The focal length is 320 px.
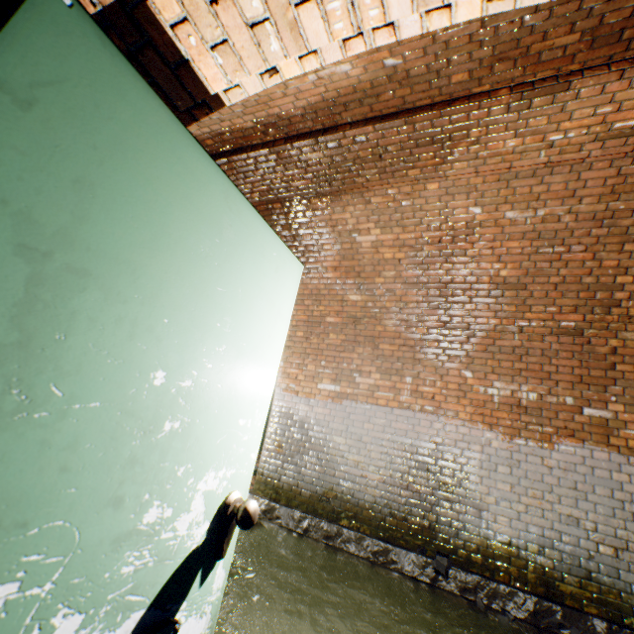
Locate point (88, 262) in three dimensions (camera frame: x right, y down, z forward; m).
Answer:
(-0.47, -0.11, 0.66)

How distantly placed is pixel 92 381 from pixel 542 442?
4.66m

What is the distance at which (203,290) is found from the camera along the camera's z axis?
0.94 m

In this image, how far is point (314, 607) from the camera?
3.25m

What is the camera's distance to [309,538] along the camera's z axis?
4.23 m

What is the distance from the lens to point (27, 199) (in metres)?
0.56

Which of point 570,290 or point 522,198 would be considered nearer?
point 522,198

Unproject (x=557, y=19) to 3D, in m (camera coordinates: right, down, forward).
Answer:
(1.59, -1.97, 2.10)

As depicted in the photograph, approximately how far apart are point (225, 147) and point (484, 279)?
3.73 m

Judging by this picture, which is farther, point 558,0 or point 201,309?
point 558,0

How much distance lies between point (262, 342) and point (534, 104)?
310 centimetres

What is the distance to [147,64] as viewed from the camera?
1.04 meters

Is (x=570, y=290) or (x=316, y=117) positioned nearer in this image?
(x=316, y=117)

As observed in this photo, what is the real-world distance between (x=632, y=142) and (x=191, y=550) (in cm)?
424

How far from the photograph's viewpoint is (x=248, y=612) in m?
2.79

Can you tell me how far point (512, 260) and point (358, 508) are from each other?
151 inches

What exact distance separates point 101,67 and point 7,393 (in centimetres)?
67

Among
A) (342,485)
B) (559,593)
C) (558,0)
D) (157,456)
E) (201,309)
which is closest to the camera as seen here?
(157,456)

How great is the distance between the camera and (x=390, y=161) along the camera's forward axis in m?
3.48

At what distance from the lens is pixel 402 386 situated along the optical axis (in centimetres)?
465

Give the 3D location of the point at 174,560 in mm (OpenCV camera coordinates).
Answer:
(-397, 680, 886)

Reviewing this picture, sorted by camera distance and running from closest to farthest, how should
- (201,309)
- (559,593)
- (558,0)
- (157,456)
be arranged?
(157,456)
(201,309)
(558,0)
(559,593)

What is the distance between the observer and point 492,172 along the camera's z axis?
345cm
